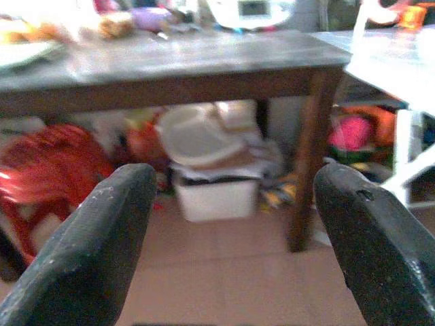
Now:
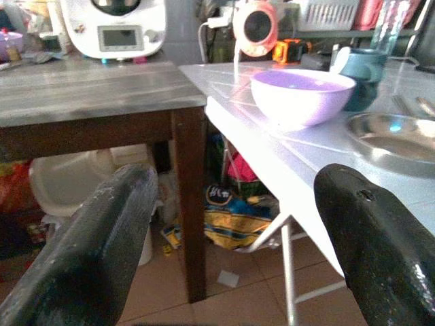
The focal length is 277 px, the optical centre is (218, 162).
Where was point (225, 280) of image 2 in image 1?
[322, 238]
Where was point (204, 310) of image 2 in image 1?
[303, 259]
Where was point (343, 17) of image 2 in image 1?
out of view
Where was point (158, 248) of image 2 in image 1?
[256, 204]
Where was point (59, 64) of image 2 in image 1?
[200, 33]
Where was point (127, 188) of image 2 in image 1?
on the gripper
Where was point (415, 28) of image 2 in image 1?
out of view
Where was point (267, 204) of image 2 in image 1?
[373, 170]
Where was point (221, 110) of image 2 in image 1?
[374, 63]
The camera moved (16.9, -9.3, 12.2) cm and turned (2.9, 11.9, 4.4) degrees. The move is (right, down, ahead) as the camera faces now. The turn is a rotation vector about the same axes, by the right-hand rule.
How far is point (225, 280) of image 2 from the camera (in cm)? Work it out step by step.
In image 1: (322, 238)
Lens distortion: small
With the camera's turn undone = (322, 238) rotated by (-2.9, -11.9, -4.4) degrees = (267, 243)
Disparity in x = 267 − 225 = 42 px
Pixels from centre = 267 − 218 = 49 px
Depth = (focal length × move right − pixels from centre × move ahead) ÷ disparity = (277 × 16.9 − 49 × 12.2) ÷ 42 = (4681.3 − 597.8) ÷ 42 = 4083.5 ÷ 42 = 97.2 cm
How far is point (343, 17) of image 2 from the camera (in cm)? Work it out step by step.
In image 1: out of view, so can't triangulate
Depth by eye ≈ 88.1 cm
